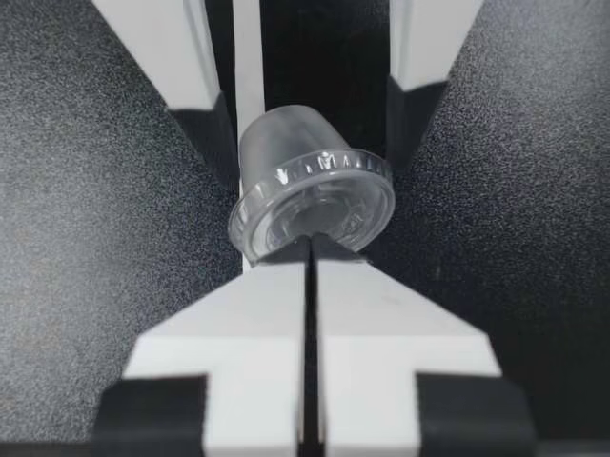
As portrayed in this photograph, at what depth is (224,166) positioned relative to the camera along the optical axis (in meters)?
0.136

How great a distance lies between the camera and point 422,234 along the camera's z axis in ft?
0.602

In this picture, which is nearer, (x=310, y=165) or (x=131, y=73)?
(x=310, y=165)

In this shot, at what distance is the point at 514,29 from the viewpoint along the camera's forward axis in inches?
7.63

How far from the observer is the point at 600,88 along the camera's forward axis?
188 millimetres

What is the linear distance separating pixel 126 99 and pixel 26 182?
1.58 inches

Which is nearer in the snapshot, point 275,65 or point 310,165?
point 310,165

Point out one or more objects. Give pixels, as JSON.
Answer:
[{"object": "clear ribbed lid", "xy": [319, 204]}]

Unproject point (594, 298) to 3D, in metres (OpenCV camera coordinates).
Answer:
(0.086, 0.018, 0.179)

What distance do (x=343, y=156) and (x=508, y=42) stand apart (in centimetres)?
10.0

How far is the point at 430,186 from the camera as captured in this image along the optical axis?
0.185m

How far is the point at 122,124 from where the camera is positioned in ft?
0.625

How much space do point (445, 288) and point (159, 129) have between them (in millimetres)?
100

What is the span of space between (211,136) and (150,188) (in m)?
0.066

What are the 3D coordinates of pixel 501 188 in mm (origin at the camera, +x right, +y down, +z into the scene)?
(60, -15, 183)

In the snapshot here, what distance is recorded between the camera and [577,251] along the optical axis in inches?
7.12

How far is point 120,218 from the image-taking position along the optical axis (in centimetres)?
18.4
